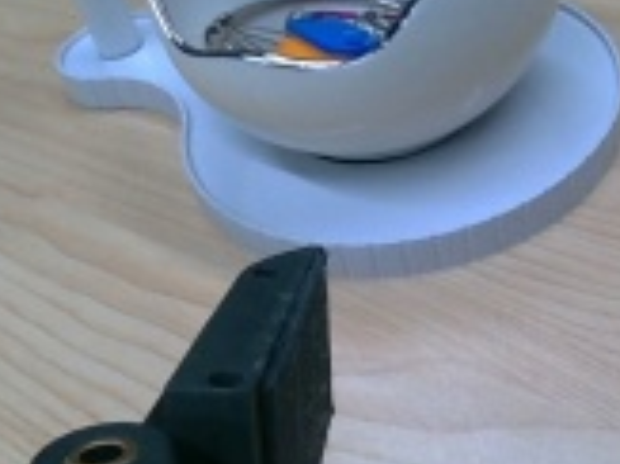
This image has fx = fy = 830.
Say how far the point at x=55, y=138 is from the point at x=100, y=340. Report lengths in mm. 130mm
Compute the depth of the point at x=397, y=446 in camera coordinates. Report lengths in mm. 221mm
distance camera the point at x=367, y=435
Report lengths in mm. 227mm
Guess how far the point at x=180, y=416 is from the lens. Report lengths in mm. 74mm
